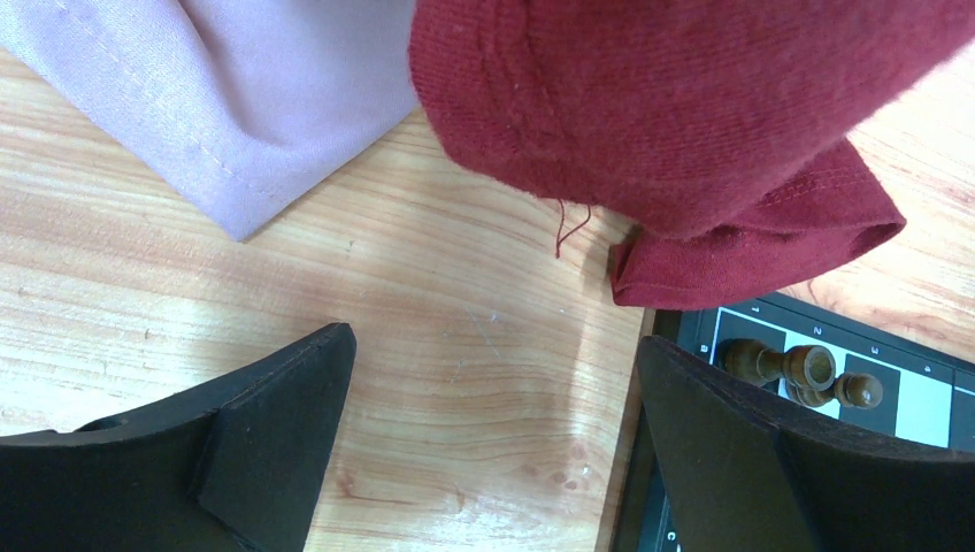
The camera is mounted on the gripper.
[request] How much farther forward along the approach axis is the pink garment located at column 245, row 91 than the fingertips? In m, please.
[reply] 0.045
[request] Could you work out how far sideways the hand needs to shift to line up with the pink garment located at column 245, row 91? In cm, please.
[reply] left: 6.9
